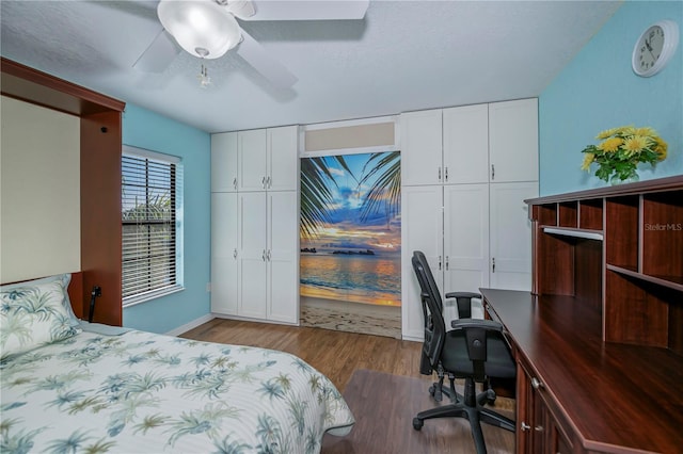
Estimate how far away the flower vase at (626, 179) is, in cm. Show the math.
Opposite edges: (610, 180), (639, 176)
Physical span ≈ 14.4 cm
Span in the image = sqrt((639 - 610)^2 + (180 - 176)^2) = 29 px
Focal length ≈ 270 px
Distance = focal length * physical span / span in the image = 270 * 14.4 / 29 = 134.1 cm
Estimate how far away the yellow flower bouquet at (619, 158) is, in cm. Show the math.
Opposite edges: (582, 161), (667, 146)
Physical span ≈ 40.2 cm
Span in the image = sqrt((667 - 582)^2 + (161 - 146)^2) = 86 px
Distance = focal length * physical span / span in the image = 270 * 40.2 / 86 = 126.2 cm
